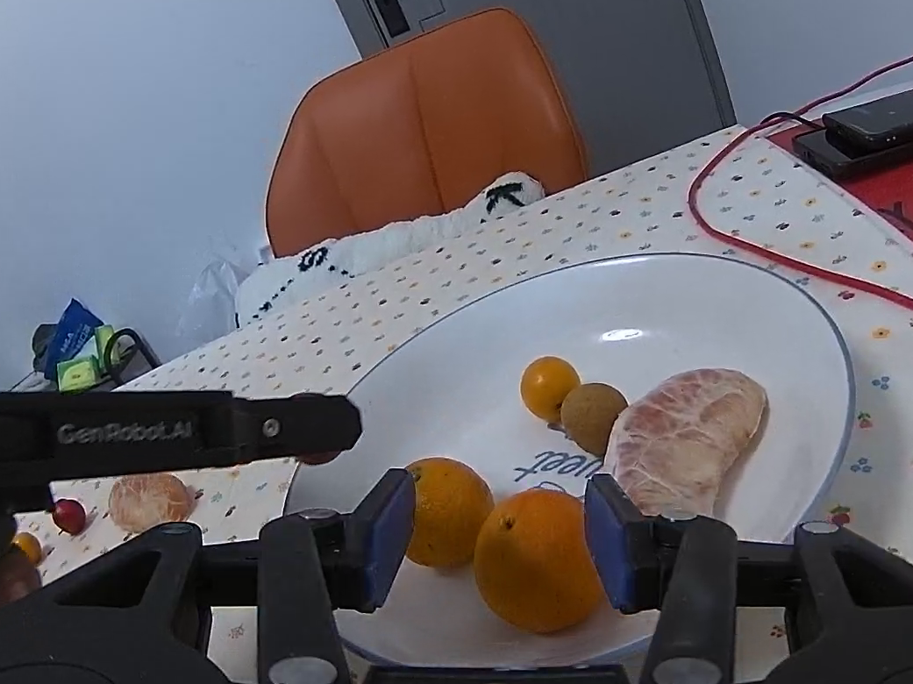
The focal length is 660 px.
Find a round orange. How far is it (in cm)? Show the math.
Position in the image: (548, 377)
Edges: (532, 412), (561, 359)
Apparent span = √((561 - 532)² + (412 - 359)²) = 60 px
True span ≈ 2.4 cm
Distance = focal length · true span / apparent span = 660 · 2.4 / 60 = 26.4 cm
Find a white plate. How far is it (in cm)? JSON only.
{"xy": [631, 322], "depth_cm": 28.3}
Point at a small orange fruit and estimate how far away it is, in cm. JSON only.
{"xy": [533, 571], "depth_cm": 15.0}
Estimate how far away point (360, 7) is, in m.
1.486
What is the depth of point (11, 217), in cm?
160.0
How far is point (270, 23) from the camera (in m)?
1.484
